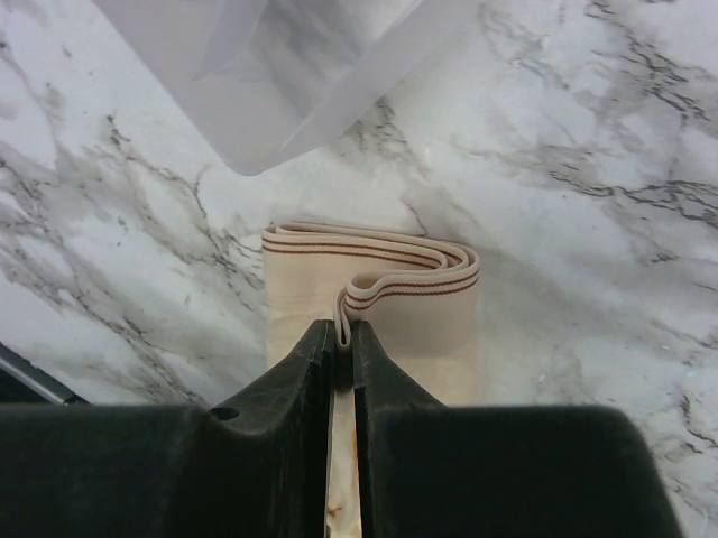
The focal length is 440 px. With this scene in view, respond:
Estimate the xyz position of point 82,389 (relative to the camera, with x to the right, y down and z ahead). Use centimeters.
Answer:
(-20.5, 8.6, 31.9)

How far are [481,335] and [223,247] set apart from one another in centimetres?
12.8

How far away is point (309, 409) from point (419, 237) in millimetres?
115

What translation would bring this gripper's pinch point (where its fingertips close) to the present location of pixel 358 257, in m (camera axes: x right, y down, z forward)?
(0.004, -0.026, 0.031)

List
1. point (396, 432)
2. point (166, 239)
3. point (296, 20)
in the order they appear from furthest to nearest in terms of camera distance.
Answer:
point (166, 239), point (296, 20), point (396, 432)

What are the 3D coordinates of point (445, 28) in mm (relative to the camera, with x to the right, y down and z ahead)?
(28, -81, 144)

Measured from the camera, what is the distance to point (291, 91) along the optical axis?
17.1 centimetres

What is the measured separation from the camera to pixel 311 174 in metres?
0.183

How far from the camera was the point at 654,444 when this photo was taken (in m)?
0.181

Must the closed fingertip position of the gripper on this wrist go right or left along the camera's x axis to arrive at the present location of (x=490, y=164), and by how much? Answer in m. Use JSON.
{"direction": "right", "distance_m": 0.052}

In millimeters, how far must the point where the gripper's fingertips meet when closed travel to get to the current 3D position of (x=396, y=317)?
23

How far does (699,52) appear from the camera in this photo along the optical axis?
12.5cm

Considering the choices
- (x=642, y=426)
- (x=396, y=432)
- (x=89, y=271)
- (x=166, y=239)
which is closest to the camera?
(x=396, y=432)

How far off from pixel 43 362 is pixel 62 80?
21.7cm

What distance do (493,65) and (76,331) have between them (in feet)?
0.970

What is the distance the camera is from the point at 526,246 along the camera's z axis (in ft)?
0.542

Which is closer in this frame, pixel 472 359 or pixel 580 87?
pixel 580 87

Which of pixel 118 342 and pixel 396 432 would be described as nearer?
pixel 396 432

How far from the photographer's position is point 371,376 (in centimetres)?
9.2

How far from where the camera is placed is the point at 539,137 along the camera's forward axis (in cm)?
14.8

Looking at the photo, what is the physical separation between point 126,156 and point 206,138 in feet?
0.166

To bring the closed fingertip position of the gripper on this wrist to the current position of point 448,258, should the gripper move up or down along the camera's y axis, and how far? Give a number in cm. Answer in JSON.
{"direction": "up", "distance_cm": 2.5}

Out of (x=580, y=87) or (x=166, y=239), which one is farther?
(x=166, y=239)

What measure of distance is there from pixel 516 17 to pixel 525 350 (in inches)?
4.87

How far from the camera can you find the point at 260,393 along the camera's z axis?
83 mm

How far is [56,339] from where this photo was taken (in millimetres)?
302

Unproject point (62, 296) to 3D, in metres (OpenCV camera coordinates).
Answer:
(-0.193, 0.016, 0.279)
